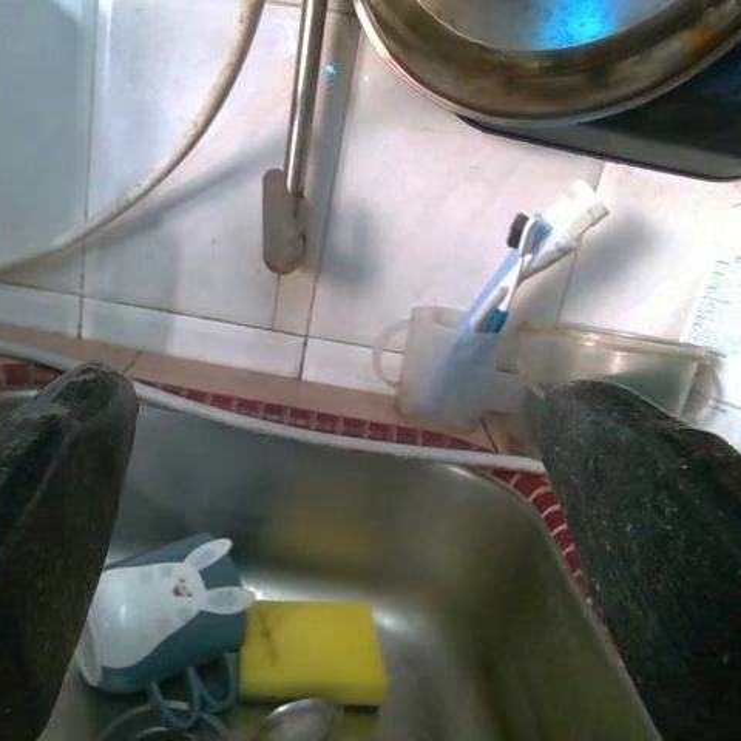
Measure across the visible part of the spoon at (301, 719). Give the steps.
Physical span ≈ 4.5 cm
Opposite edges: (266, 719), (338, 719)
Span in pixels = 338 - 266 = 72 px
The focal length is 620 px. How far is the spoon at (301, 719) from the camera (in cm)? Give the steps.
Distance = focal length · physical span / span in pixels = 620 · 4.5 / 72 = 38.8 cm
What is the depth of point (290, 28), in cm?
43.6
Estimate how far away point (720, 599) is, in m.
0.06
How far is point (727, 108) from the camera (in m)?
0.39
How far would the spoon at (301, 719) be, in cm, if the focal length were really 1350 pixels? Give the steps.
Distance = focal length · physical span / span in pixels = 1350 · 4.5 / 72 = 84.4 cm
